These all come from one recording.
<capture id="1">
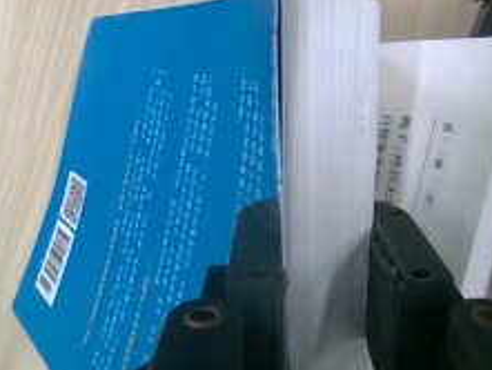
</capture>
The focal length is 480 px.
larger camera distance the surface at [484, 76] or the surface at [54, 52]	The surface at [54, 52].
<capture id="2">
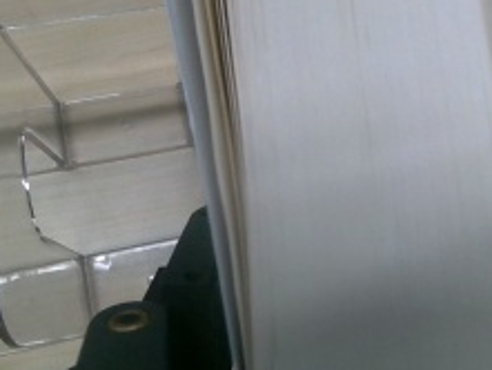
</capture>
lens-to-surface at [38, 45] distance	31 centimetres.
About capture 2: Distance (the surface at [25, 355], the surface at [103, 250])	7 centimetres.
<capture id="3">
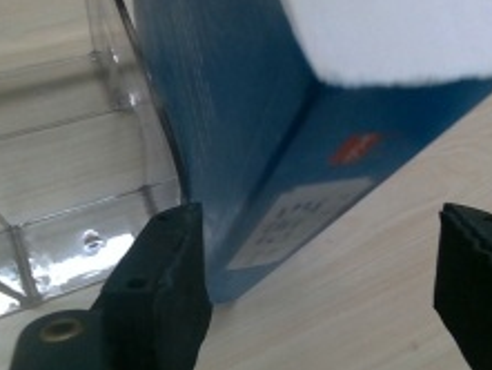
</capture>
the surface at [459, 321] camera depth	9 centimetres.
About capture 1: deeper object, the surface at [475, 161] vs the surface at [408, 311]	The surface at [475, 161].
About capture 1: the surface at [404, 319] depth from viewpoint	7 centimetres.
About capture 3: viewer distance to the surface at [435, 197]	33 centimetres.
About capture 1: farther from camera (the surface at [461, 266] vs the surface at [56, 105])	The surface at [56, 105].
